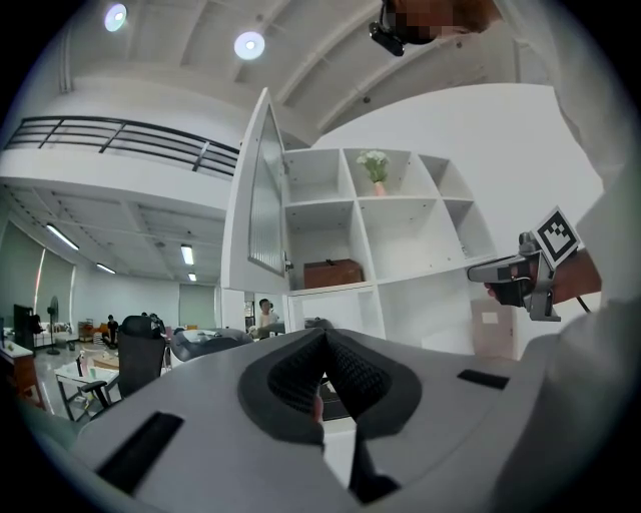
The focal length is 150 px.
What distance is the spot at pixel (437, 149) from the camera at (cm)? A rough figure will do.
77

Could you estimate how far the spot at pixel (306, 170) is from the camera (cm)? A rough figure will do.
74

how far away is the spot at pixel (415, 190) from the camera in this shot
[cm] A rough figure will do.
70

